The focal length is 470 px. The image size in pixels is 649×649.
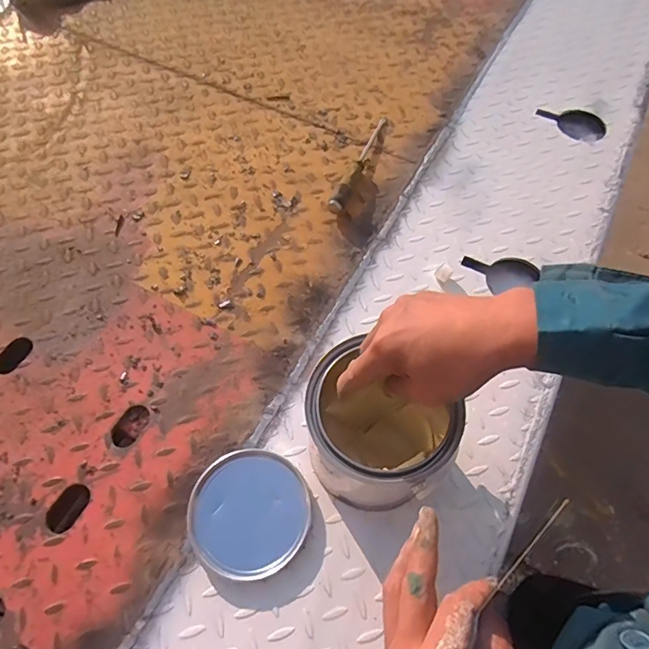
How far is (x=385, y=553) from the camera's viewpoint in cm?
51.3

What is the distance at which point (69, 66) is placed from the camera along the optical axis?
3.068 feet

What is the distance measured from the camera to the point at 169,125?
85.4 cm

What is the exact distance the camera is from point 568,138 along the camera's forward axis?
2.787 feet

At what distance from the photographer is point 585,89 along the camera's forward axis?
90.6 centimetres

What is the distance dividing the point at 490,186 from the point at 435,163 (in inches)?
4.14

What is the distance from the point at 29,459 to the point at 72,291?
0.239 m

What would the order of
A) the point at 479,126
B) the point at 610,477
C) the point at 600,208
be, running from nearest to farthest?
the point at 600,208, the point at 479,126, the point at 610,477

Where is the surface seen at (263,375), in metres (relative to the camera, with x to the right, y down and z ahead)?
(-0.081, 0.068, 0.620)

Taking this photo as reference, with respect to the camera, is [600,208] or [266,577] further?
[600,208]

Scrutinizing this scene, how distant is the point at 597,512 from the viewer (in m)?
1.300

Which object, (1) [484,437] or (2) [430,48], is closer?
(1) [484,437]

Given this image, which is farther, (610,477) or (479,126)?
(610,477)

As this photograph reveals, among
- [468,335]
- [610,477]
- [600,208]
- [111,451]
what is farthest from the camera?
[610,477]

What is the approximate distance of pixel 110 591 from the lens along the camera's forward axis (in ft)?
1.632

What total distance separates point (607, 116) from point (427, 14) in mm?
465

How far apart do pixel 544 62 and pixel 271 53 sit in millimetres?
562

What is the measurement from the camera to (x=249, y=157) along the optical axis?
815 mm

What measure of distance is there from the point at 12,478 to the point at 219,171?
0.541 meters

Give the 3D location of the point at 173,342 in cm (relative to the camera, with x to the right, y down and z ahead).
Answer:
(-20.7, 2.5, 63.9)

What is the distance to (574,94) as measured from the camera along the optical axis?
2.951ft

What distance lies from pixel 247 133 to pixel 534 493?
127.9 cm

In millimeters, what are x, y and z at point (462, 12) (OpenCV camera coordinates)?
(309, -702, 1049)
